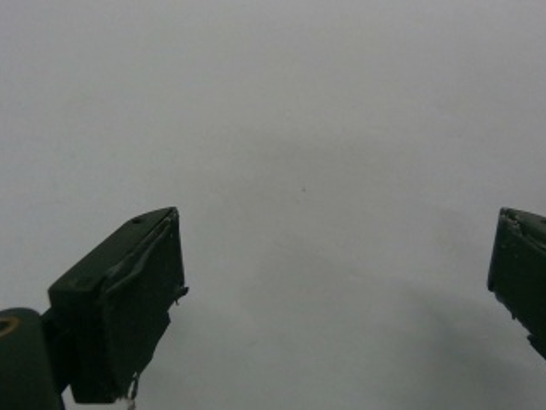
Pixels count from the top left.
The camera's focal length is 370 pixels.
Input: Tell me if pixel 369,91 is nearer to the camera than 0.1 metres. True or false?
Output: False
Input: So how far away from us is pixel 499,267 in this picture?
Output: 85 millimetres
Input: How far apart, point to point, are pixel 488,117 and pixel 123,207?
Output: 156 millimetres
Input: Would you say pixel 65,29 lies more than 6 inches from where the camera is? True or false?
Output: True
